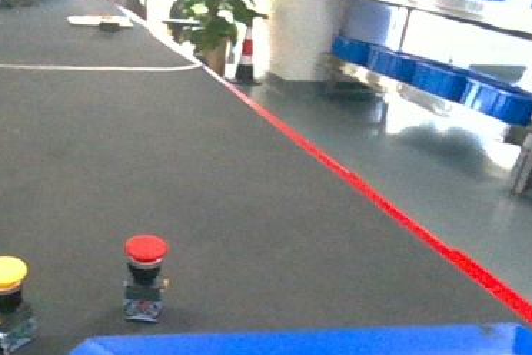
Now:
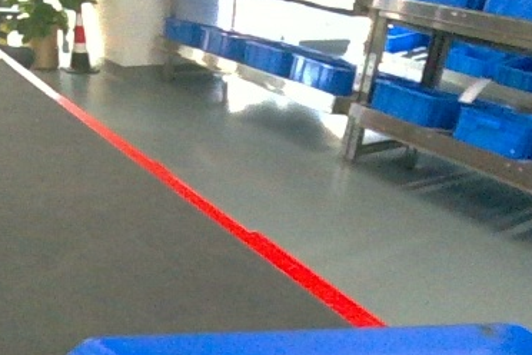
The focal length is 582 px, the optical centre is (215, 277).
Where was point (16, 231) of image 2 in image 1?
[233, 221]
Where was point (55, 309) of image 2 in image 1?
[277, 295]
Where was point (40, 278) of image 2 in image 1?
[260, 266]
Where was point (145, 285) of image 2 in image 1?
[355, 285]
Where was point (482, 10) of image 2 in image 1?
out of view
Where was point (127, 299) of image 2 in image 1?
[341, 295]
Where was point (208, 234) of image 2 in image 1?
[410, 245]
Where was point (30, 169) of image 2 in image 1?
[238, 168]
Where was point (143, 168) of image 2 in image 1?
[341, 177]
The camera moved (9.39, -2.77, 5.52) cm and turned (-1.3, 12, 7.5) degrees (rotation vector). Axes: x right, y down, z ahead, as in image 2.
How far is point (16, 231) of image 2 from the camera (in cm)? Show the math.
Same point in image 1: (233, 221)
Lens distortion: small
Corrected for the turn = (233, 221) rotated by (1.3, -12, -7.5) degrees = (102, 213)
Shift in x = 102 - 16 = 86 px
Pixels from centre = 102 - 215 = -113 px
Depth = (focal length × move right - pixels from centre × move ahead) / shift = (582 × 9.39 - (-113) × 5.52) / 86 = (5464.98 - (-623.76)) / 86 = 6088.74 / 86 = 70.8 cm
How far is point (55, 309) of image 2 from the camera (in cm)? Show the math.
Same point in image 1: (277, 295)
Lens distortion: small
Corrected for the turn = (277, 295) rotated by (1.3, -12, -7.5) degrees = (156, 282)
Shift in x = 156 - 55 = 101 px
Pixels from centre = 156 - 215 = -59 px
Depth = (focal length × move right - pixels from centre × move ahead) / shift = (582 × 9.39 - (-59) × 5.52) / 101 = (5464.98 - (-325.68)) / 101 = 5790.66 / 101 = 57.3 cm
